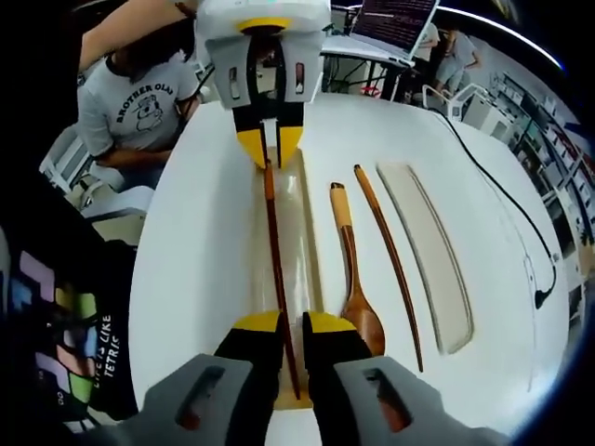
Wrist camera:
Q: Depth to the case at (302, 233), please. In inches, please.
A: 6.7 inches
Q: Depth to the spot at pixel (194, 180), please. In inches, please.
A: 8.0 inches
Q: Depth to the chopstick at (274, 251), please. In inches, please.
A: 6.3 inches
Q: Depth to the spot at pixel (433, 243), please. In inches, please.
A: 6.6 inches
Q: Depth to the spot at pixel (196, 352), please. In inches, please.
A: 4.5 inches
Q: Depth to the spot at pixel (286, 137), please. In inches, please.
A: 6.0 inches
